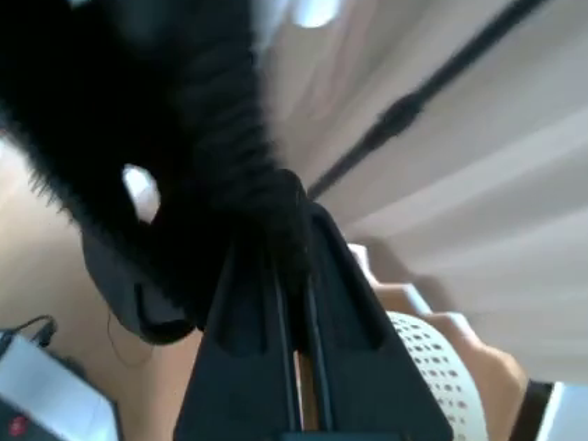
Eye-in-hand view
47 in: is pixel (x=370, y=69) farther than that from the camera?
No.
Looking at this photo, is pixel (x=544, y=408) farther from the camera than pixel (x=456, y=144)?
Yes.
Pixel (x=559, y=409) to pixel (x=456, y=144), how far? (Unit: inches) Roughly is fine.
38 in.
